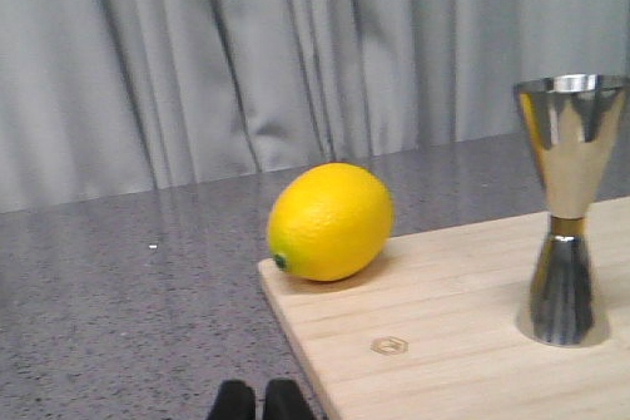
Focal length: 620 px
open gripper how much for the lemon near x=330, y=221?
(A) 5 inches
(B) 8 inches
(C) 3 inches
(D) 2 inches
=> (C)
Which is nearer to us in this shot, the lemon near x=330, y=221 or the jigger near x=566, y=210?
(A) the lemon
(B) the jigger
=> (B)
